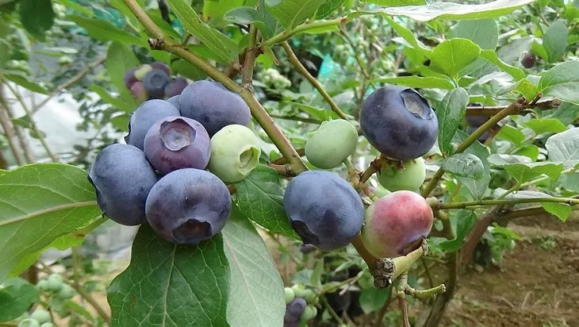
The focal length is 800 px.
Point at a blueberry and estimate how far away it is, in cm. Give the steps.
Pixel: (188, 205)
Endpoints: (147, 214), (230, 198)
Size in pixels = √((230 - 147)² + (214 - 198)²) = 85 px
Actual size ≈ 1.6 cm
Depth = focal length · actual size / size in pixels = 800 · 1.6 / 85 = 15.1 cm
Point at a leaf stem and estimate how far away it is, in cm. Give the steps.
Pixel: (474, 138)
Endpoints: (422, 191), (523, 98)
Size in pixels = √((523 - 422)² + (191 - 98)²) = 137 px
Actual size ≈ 3.1 cm
Depth = focal length · actual size / size in pixels = 800 · 3.1 / 137 = 18.1 cm
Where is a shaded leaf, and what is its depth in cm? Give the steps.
Pixel: (264, 200)
Endpoints: (249, 174), (294, 238)
Size in pixels = √((294 - 249)² + (238 - 174)²) = 78 px
Actual size ≈ 1.7 cm
Depth = focal length · actual size / size in pixels = 800 · 1.7 / 78 = 17.4 cm
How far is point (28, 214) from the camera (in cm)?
16.6
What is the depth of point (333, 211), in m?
0.16
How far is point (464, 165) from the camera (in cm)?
18.0
